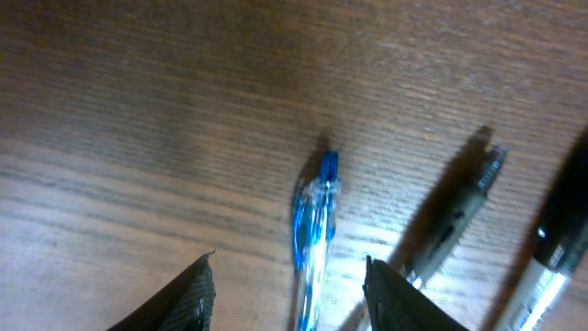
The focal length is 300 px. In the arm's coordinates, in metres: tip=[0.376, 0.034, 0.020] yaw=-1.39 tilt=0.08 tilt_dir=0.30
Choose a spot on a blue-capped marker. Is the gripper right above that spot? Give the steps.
Blue-capped marker: at (315, 199)
Spot straight below the gripper: (292, 227)
Error right in the image ≈ 0.009 m
Error up in the image ≈ 0.015 m
Image right, in the arm's axes = (cos(yaw), sin(yaw)) = (cos(-1.39), sin(-1.39)) = (0.180, -0.984)
Image up, in the arm's axes = (-sin(yaw), cos(yaw)) = (0.984, 0.180)
Move = error right * image right + error up * image up = 0.009 * (0.180, -0.984) + 0.015 * (0.984, 0.180) = (0.016, -0.006) m
Goal = tip + move = (0.376, 0.034) + (0.016, -0.006) = (0.392, 0.028) m
Distance to move = sqrt(0.016^2 + (-0.006)^2) = 0.017 m
Lined up (within 0.02 m)? 0.017 < 0.02, so yes
